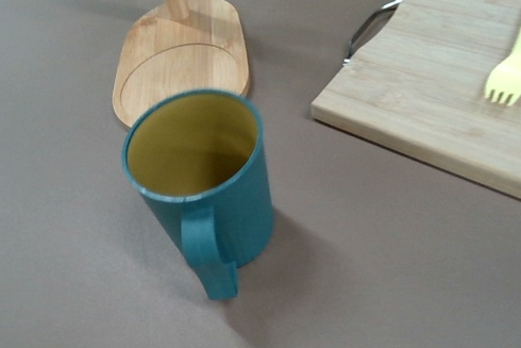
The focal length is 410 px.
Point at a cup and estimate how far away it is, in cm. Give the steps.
Location: (194, 161)
Endpoints: (162, 101), (263, 248)
Apparent size = sqrt((263 - 162)^2 + (248 - 101)^2) = 178 px
Actual size: about 11.9 cm
Depth = focal length * actual size / apparent size = 410 * 11.9 / 178 = 27.4 cm
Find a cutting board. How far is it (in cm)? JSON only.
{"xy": [406, 95], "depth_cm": 32.6}
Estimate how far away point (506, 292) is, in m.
0.25
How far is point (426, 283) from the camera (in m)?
0.26
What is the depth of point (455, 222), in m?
0.28
